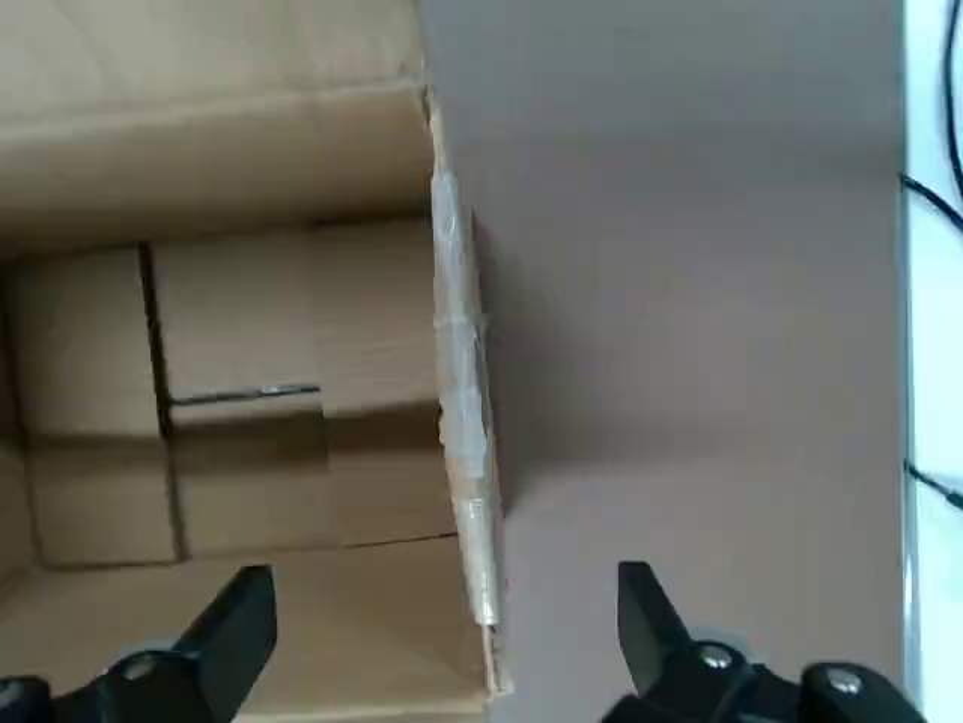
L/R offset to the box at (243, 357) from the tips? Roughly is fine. Estimate: 16 cm left.
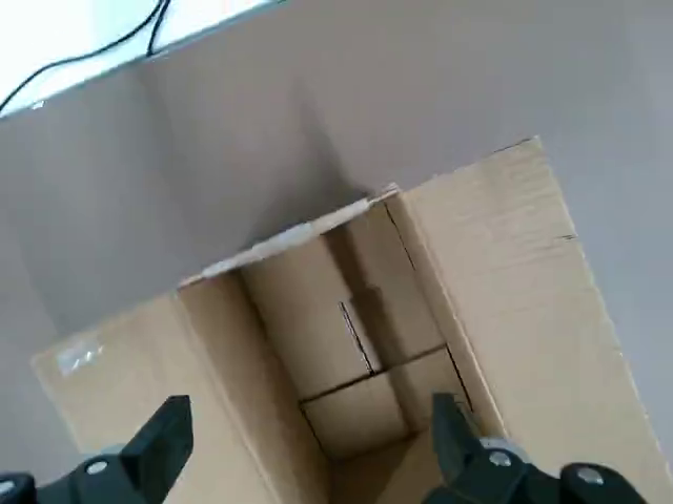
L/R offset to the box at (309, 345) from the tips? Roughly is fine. Estimate: 3 cm left.
